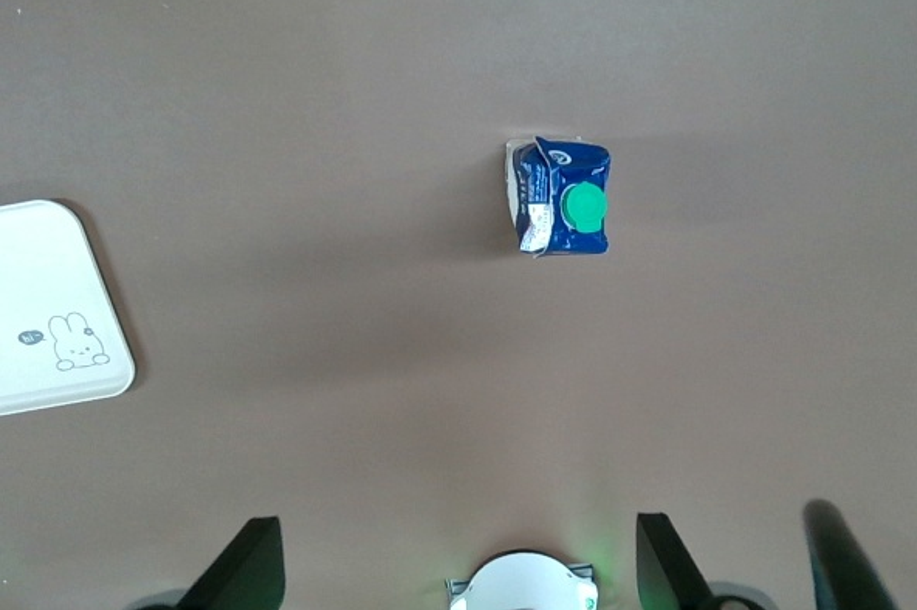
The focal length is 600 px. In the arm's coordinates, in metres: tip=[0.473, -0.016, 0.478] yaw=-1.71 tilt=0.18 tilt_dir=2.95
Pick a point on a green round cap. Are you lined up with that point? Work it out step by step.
Green round cap: at (583, 202)
Spot straight below the gripper: (488, 229)
Offset right in the image ≈ 0.071 m
Offset up in the image ≈ 0.051 m
Image right, in the arm's axes = (cos(yaw), sin(yaw)) = (cos(-1.71), sin(-1.71)) = (-0.139, -0.990)
Image up, in the arm's axes = (-sin(yaw), cos(yaw)) = (0.990, -0.139)
Move = offset right × image right + offset up × image up = 0.071 × (-0.139, -0.990) + 0.051 × (0.990, -0.139) = (0.041, -0.077) m
Goal = tip + move = (0.473, -0.016) + (0.041, -0.077) = (0.514, -0.093) m
Distance to move = √(0.041² + (-0.077)²) = 0.087 m
Lined up (within 0.02 m)? 0.087 ≥ 0.02, so no
